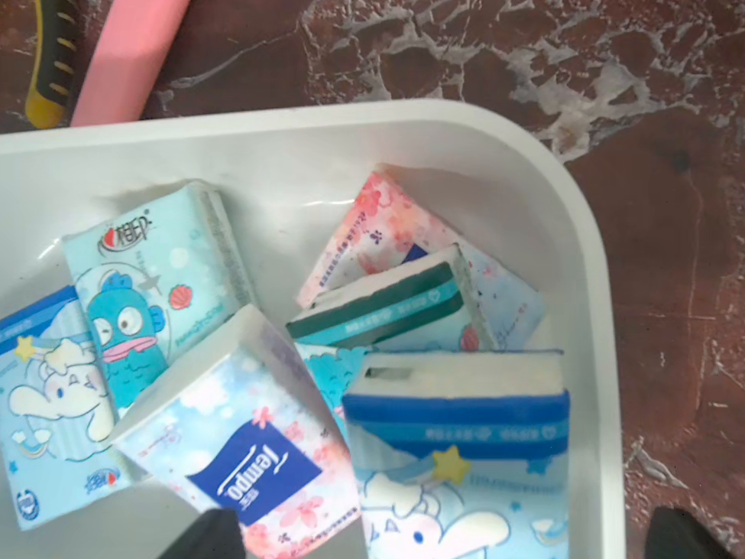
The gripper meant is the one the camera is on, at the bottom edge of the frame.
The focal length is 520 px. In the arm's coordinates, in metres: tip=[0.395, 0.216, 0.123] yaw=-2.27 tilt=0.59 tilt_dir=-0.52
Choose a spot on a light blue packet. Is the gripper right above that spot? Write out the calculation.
Light blue packet: pixel (458, 505)
Where the gripper would land: (456, 489)
Offset right in the picture ≈ 0.000 m
Offset up in the picture ≈ -0.004 m
Picture right, in the arm's axes = (cos(yaw), sin(yaw)) = (cos(-2.27), sin(-2.27)) = (-0.644, -0.765)
Picture up, in the arm's axes = (-sin(yaw), cos(yaw)) = (0.765, -0.644)
Move = offset right × picture right + offset up × picture up = 0.000 × (-0.644, -0.765) + (-0.004) × (0.765, -0.644) = (-0.003, 0.003) m
Goal = tip + move = (0.395, 0.216) + (-0.003, 0.003) = (0.392, 0.219) m
Distance to move = √((-0.003)² + 0.003²) = 0.004 m
Lined up (within 0.02 m)? 0.004 < 0.02, so yes
